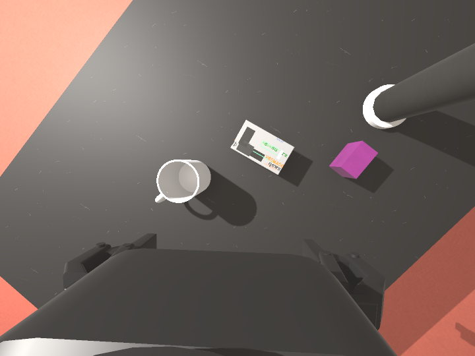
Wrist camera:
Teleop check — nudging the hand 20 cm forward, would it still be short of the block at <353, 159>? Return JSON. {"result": true}
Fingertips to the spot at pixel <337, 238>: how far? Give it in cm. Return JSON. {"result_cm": 42.8}
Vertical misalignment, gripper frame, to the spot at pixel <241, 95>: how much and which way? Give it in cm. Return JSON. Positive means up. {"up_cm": 20.8}
